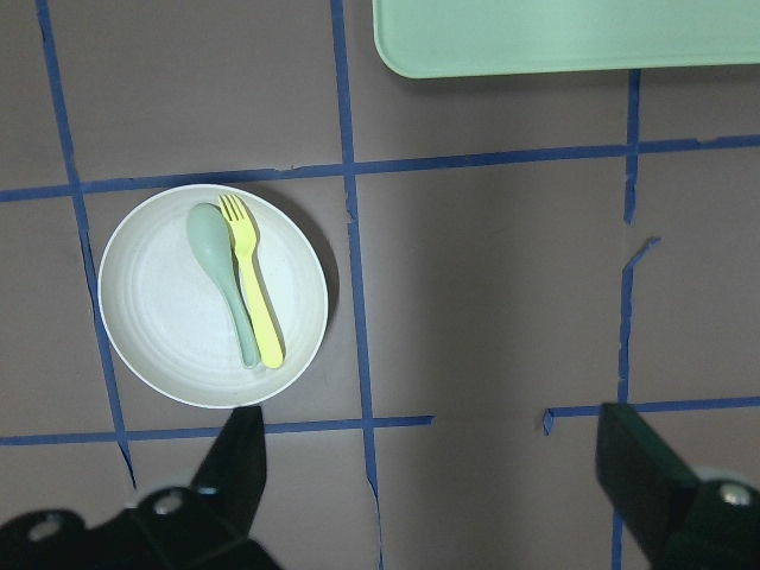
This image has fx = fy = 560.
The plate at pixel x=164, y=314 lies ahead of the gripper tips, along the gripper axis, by 33.9 cm.
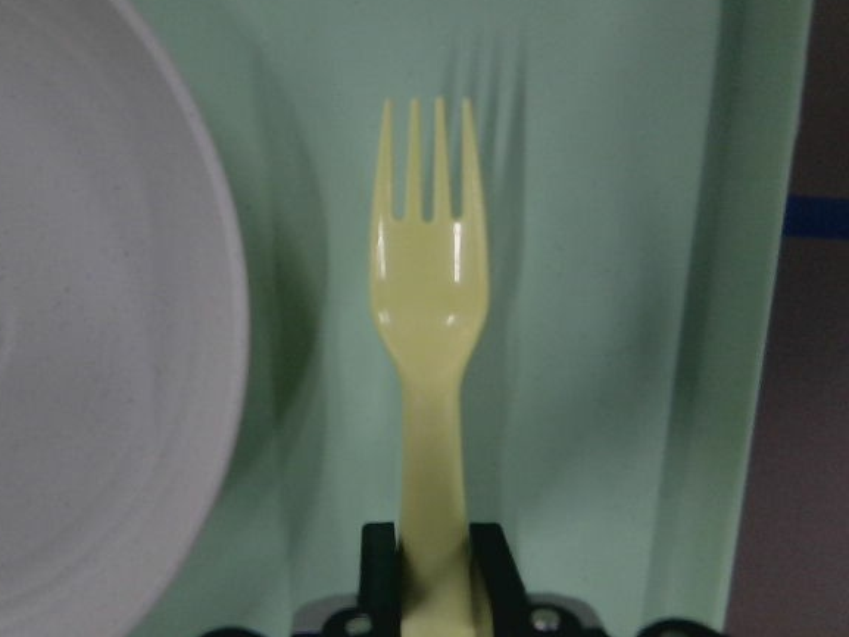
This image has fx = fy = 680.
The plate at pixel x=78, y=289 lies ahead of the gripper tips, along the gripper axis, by 1.7 cm.
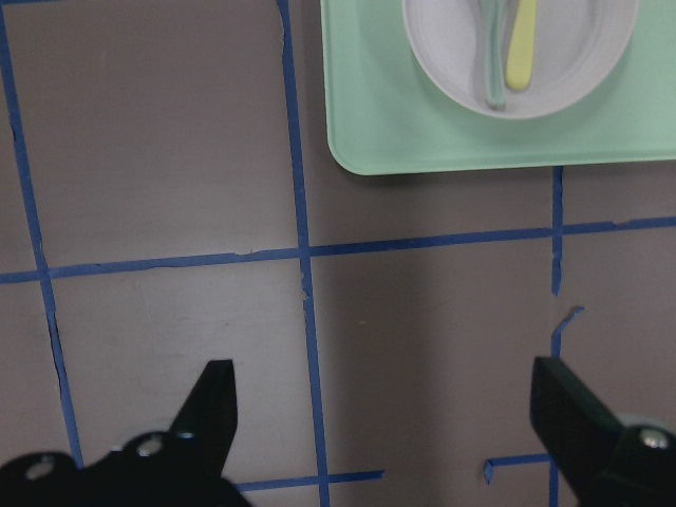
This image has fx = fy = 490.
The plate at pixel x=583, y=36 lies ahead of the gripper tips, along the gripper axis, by 32.0 cm.
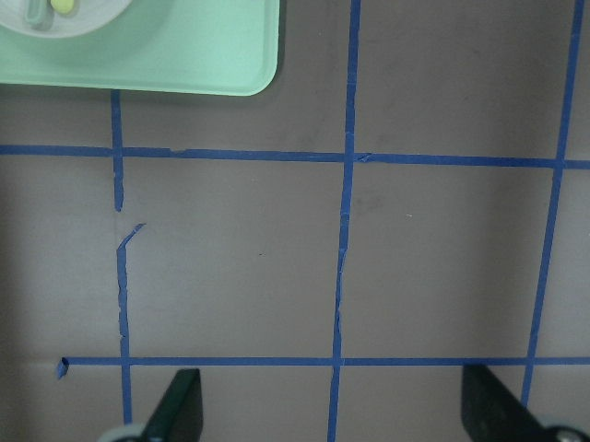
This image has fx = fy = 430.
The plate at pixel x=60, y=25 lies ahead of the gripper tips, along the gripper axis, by 28.0 cm.
